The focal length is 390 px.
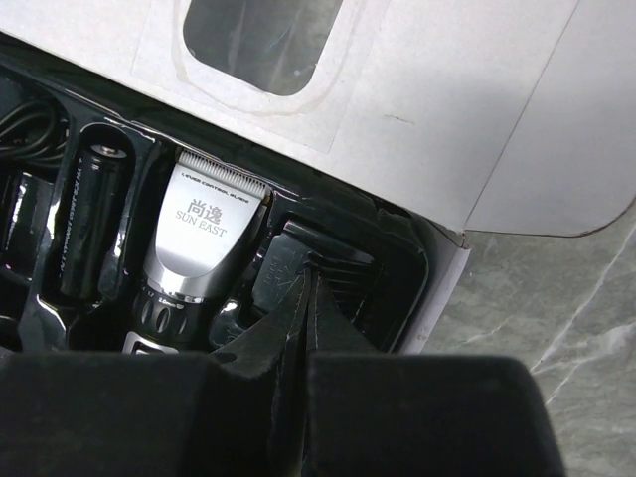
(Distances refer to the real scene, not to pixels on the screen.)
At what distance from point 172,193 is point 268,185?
4.2cm

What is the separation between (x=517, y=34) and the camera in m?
0.125

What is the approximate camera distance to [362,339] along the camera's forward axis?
0.087 metres

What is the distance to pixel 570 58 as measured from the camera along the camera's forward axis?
0.123m

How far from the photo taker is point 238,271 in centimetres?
16.1

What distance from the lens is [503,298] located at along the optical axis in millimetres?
210

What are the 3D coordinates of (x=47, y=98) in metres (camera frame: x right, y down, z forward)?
(-0.115, -0.057, 0.159)

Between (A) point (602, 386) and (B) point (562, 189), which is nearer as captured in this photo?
(B) point (562, 189)

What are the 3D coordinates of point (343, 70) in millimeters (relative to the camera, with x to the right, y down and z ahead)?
(6, -55, 130)

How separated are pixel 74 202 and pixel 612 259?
256mm

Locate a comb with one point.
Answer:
[333, 273]

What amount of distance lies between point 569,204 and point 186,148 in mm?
138

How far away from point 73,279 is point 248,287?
0.074 meters

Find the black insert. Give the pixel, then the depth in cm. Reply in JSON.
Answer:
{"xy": [402, 249], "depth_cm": 15.0}

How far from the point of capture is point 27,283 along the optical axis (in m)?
0.180

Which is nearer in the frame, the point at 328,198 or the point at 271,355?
the point at 271,355

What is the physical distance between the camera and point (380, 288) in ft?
0.510

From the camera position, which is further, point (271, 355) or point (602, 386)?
point (602, 386)

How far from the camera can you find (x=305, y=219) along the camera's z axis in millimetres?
151
